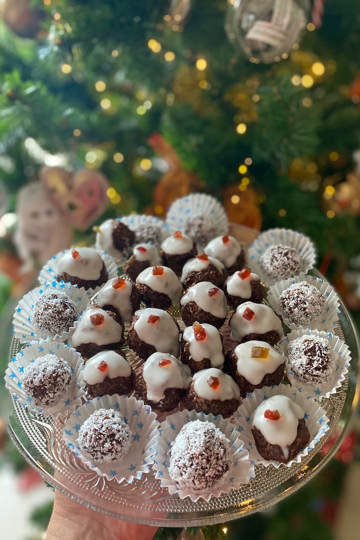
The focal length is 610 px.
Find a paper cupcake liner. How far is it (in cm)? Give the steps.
Pixel: (236, 454)
Edges: (156, 439), (253, 473)
Size in pixels = √((253 − 156)² + (473 − 439)²) = 103 px
Actual size ≈ 5.5 cm
Distance = focal length × actual size / size in pixels = 610 × 5.5 / 103 = 32.6 cm
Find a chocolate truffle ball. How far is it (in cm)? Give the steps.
Pixel: (47, 379)
Edges: (35, 404), (57, 356)
Size in pixels = √((57 − 35)² + (404 − 356)²) = 53 px
Actual size ≈ 3.0 cm
Distance = focal length × actual size / size in pixels = 610 × 3.0 / 53 = 34.5 cm
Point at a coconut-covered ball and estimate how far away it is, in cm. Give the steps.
Pixel: (199, 456)
Edges: (189, 488), (210, 422)
Size in pixels = √((210 − 189)² + (488 − 422)²) = 69 px
Actual size ≈ 3.5 cm
Distance = focal length × actual size / size in pixels = 610 × 3.5 / 69 = 30.9 cm
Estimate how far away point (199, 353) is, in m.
0.354
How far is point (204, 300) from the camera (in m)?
0.376
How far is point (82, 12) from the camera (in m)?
0.423
